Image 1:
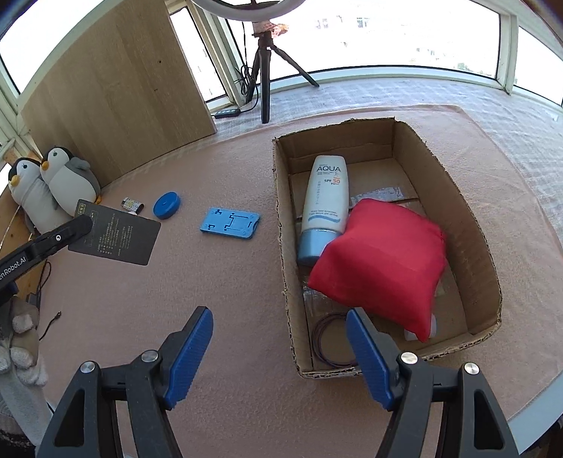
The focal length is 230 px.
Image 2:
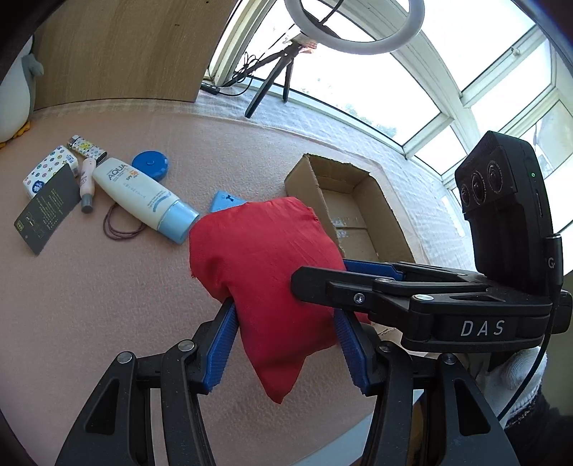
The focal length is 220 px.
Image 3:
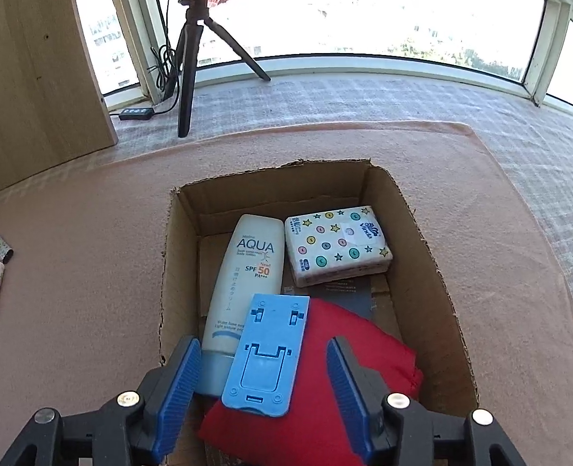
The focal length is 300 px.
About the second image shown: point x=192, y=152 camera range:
27 cm
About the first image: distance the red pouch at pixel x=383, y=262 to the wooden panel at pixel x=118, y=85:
57 cm
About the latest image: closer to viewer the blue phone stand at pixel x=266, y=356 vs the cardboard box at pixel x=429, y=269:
The blue phone stand
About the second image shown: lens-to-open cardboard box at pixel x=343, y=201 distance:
39 cm
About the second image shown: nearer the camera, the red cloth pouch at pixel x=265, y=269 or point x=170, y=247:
The red cloth pouch at pixel x=265, y=269
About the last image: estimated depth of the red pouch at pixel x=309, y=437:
12 cm
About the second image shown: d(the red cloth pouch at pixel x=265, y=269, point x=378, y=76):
77 cm
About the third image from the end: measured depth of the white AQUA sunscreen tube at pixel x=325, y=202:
23 cm
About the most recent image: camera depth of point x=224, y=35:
35 cm
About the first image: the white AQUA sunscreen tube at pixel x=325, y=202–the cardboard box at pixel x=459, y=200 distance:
14 cm
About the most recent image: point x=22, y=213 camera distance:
31 cm
